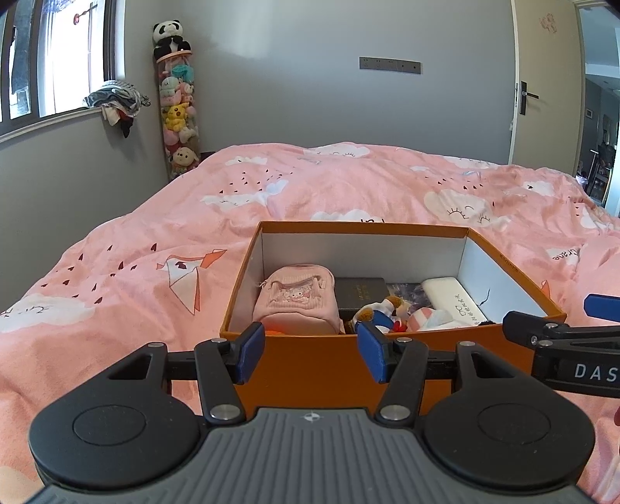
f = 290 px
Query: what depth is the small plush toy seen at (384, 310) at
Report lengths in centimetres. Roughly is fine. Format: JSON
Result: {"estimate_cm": 31}
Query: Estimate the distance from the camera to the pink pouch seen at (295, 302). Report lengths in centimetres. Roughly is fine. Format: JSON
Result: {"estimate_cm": 31}
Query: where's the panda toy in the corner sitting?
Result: on top of the tall column of plush toys
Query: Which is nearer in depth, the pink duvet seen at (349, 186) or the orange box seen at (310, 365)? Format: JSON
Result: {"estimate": "orange box"}
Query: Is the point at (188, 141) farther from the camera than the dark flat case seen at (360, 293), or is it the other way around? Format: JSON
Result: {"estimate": "point at (188, 141)"}
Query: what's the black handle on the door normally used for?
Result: it's for opening and closing the door.
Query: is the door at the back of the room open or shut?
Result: the door is open.
